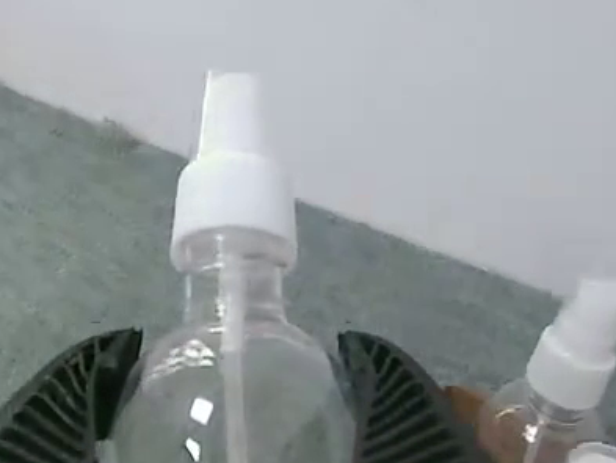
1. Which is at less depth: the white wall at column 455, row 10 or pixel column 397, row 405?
Pixel column 397, row 405, it seems.
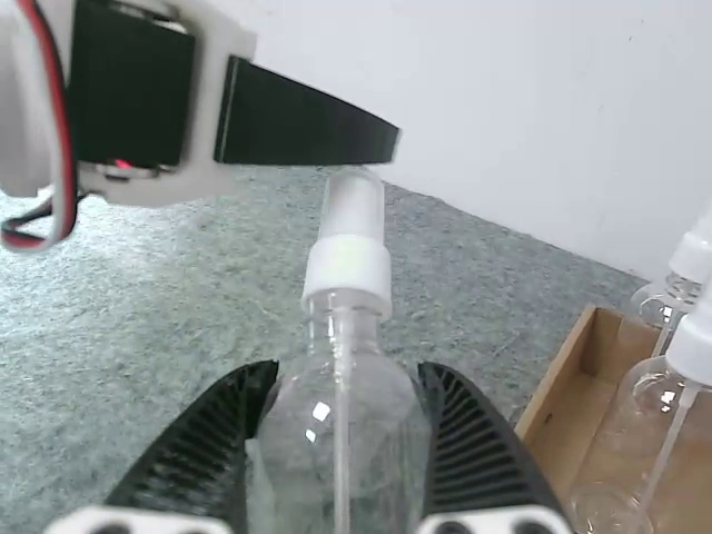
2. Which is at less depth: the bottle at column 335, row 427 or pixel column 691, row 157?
The bottle at column 335, row 427, it seems.
